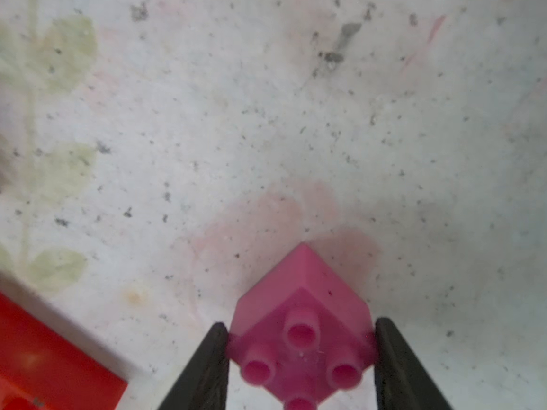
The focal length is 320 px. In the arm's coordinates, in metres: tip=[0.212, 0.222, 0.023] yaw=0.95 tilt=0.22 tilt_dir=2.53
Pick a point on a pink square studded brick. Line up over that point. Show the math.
Pink square studded brick: pixel (302, 323)
Spot straight below the gripper: (299, 340)
Gap right in the picture ≈ 0.001 m
Gap up in the picture ≈ 0.017 m
Picture right, in the arm's axes = (cos(yaw), sin(yaw)) = (cos(0.95), sin(0.95)) = (0.582, 0.813)
Picture up, in the arm's axes = (-sin(yaw), cos(yaw)) = (-0.813, 0.582)
Move = gap right * picture right + gap up * picture up = 0.001 * (0.582, 0.813) + 0.017 * (-0.813, 0.582) = (-0.013, 0.011) m
New position = tip + move = (0.212, 0.222) + (-0.013, 0.011) = (0.199, 0.233) m
Length of the move = sqrt((-0.013)^2 + 0.011^2) = 0.017 m
Lined up before the move (within 0.02 m)? 0.017 < 0.02, so yes
